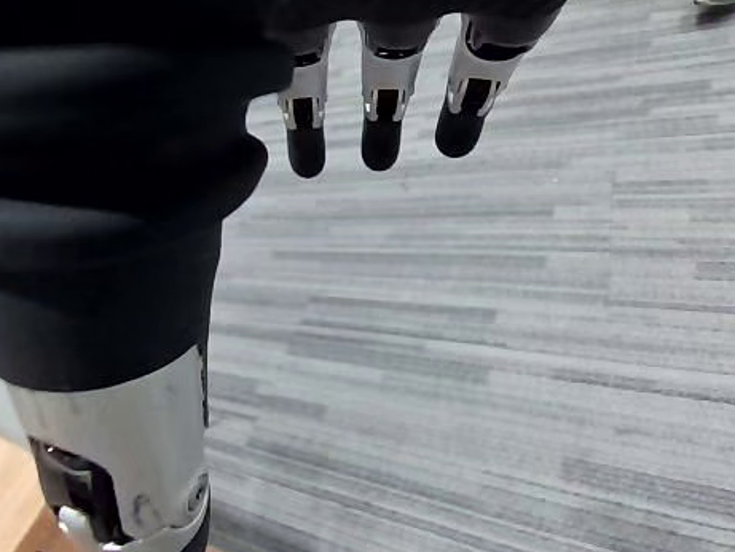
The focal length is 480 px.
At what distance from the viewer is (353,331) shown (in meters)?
0.93

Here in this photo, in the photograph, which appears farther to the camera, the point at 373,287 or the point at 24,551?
the point at 373,287

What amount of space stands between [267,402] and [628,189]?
2.475 feet

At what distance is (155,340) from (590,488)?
0.67 metres

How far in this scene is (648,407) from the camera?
0.67m

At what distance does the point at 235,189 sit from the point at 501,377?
28.83 inches

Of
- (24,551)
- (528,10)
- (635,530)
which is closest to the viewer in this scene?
(528,10)

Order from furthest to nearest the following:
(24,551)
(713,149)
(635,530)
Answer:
1. (713,149)
2. (635,530)
3. (24,551)

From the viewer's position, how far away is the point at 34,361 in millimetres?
71

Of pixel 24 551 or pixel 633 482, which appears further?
pixel 633 482

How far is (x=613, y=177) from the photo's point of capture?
37.17 inches

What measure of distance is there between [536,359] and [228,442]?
536 mm

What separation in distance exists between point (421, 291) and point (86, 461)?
2.818ft

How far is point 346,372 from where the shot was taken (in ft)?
2.84

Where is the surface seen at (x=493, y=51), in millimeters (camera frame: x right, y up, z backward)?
(30, 54, -119)

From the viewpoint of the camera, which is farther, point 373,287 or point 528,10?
point 373,287

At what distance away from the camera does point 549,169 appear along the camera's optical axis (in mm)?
1021

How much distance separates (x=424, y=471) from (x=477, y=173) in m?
0.67

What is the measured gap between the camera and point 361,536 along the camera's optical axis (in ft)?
2.21

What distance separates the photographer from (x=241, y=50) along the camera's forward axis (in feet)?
0.20

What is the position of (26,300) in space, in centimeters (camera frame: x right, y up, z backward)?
(-4.8, -0.3, -6.3)

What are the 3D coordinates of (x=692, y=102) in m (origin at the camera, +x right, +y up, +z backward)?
(0.618, 0.333, -0.995)

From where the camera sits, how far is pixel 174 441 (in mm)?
91
